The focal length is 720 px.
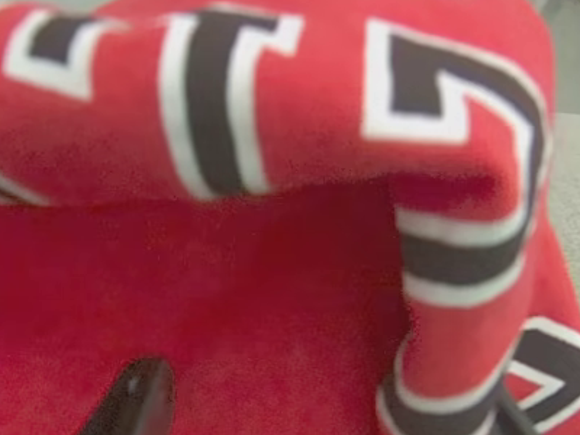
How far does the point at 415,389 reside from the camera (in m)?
0.080

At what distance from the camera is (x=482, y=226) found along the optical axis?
0.067 m

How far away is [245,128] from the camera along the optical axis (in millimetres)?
65

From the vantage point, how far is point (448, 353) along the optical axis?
0.247 ft

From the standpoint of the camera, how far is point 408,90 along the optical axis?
0.065m

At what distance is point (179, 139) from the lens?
67mm

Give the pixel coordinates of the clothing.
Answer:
(9, 279)

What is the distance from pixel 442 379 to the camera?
0.254ft
